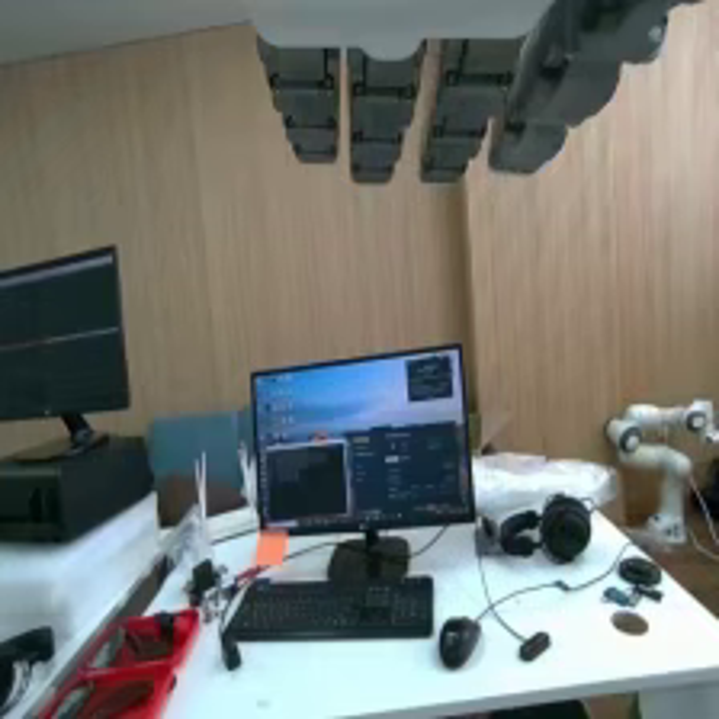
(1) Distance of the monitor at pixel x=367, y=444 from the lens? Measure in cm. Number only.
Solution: 109.9
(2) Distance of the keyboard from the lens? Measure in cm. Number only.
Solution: 97.3
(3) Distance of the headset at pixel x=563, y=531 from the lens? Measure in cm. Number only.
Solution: 102.0
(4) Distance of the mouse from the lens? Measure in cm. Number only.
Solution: 80.9
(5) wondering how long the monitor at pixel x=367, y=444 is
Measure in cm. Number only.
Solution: 53.5
